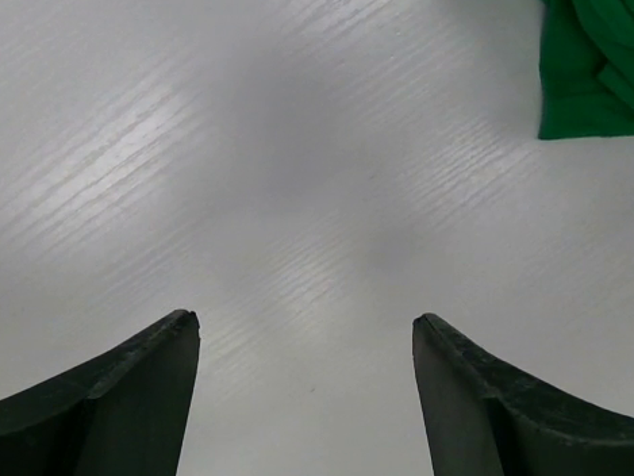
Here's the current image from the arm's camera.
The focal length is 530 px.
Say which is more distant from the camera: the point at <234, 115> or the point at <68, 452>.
The point at <234, 115>.
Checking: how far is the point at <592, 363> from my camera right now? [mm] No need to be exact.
298 mm.
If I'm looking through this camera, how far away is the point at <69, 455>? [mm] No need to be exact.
75 mm.
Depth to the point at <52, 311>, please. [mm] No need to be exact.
243 mm.
